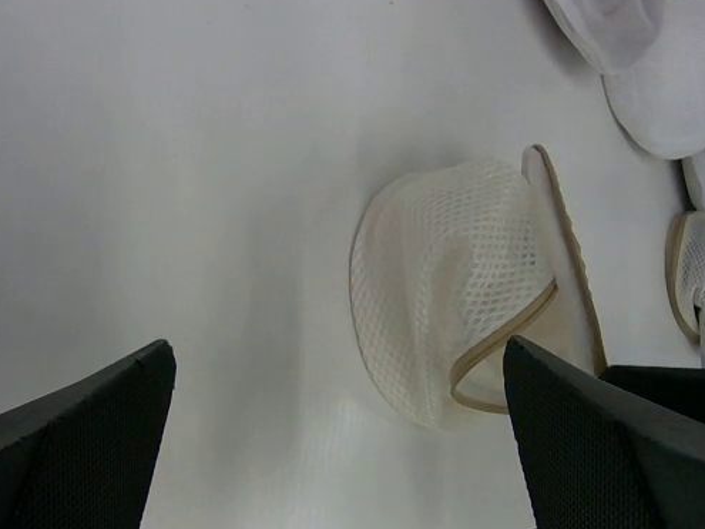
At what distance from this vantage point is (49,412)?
9.3 centimetres

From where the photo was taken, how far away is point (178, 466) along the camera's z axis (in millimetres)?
234

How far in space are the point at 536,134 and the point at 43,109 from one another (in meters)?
0.37

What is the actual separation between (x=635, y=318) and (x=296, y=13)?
0.45 m

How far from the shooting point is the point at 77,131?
221 mm

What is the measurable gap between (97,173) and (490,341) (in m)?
0.18

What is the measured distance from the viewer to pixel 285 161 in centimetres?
28.9

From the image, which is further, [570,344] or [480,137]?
[480,137]

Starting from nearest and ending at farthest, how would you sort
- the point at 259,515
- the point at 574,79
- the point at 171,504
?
the point at 171,504 < the point at 259,515 < the point at 574,79

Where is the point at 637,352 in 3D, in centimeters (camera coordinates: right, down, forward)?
(28.6, 8.9, 56.1)

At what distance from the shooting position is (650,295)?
594 mm

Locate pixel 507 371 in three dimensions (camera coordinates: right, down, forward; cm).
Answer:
(4.0, 2.8, 14.5)

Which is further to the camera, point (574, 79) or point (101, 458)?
point (574, 79)

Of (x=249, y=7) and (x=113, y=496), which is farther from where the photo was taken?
(x=249, y=7)

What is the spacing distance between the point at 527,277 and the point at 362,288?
0.304 feet

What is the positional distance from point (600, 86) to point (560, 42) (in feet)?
0.26

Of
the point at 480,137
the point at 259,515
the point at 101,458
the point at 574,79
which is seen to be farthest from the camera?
the point at 574,79

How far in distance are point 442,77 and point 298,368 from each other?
227 mm

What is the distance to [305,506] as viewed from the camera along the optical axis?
27.6 centimetres

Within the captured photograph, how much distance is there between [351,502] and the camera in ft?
0.97

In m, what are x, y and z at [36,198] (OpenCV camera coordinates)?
(-0.120, -0.025, 0.208)

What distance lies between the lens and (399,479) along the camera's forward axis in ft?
1.05

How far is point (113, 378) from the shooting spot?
4.37 inches
